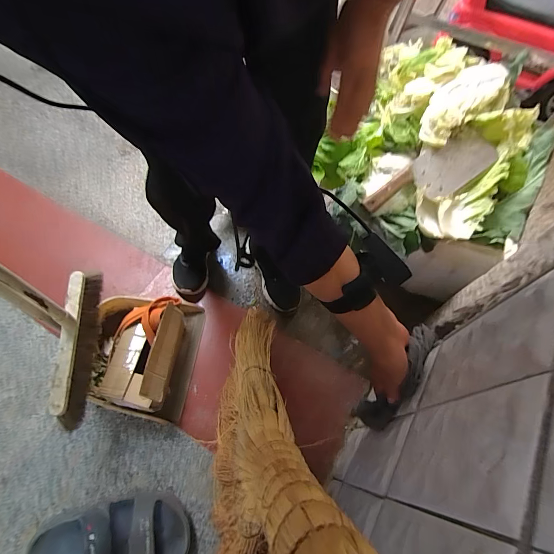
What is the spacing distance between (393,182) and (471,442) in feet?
1.626

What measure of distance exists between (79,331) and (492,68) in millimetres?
918

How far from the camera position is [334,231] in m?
0.326

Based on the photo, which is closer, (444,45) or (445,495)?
(445,495)

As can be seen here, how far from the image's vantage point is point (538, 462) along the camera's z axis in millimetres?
177

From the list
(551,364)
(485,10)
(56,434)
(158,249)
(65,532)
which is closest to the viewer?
(551,364)

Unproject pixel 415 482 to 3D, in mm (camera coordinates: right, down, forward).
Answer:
(124, 188, 285)

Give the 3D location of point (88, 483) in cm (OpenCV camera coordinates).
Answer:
(-35.9, 39.4, 55.6)

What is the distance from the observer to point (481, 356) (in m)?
0.294

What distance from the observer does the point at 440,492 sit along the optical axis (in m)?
0.241

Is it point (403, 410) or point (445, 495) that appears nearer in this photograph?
point (445, 495)

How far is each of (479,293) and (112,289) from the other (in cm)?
78.3

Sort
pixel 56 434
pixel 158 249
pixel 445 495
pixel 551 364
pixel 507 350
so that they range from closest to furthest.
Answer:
pixel 551 364 → pixel 445 495 → pixel 507 350 → pixel 56 434 → pixel 158 249

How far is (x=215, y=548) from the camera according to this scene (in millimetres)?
521

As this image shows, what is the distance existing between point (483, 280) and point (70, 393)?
0.721 metres

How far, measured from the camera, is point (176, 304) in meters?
0.678

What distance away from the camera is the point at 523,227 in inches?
26.50

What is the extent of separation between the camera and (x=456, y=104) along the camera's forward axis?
2.034 ft

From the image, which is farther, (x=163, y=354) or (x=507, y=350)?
(x=163, y=354)

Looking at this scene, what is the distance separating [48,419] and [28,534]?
0.629 ft

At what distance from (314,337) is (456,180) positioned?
451 mm

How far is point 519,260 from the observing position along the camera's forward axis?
48.0 cm

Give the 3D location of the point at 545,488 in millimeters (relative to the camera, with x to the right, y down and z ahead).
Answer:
(136, 109, 165)
